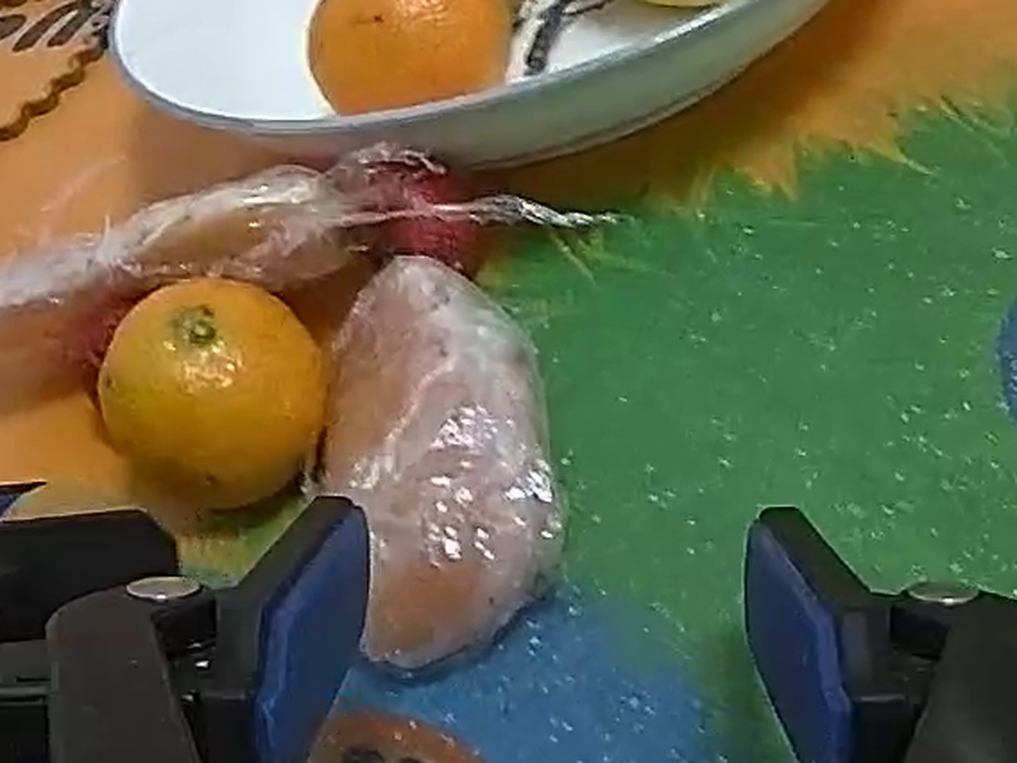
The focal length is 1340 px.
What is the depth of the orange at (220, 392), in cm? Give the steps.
True size ≈ 4.0 cm
Opposite edges: (123, 463), (309, 328)
Size in pixels = √((309 - 123)² + (463 - 328)²) = 230 px
Depth = focal length × true size / size in pixels = 1340 × 4.0 / 230 = 23.3 cm
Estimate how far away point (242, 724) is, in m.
0.093
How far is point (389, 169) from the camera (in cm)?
24.0
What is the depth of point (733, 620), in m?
0.185
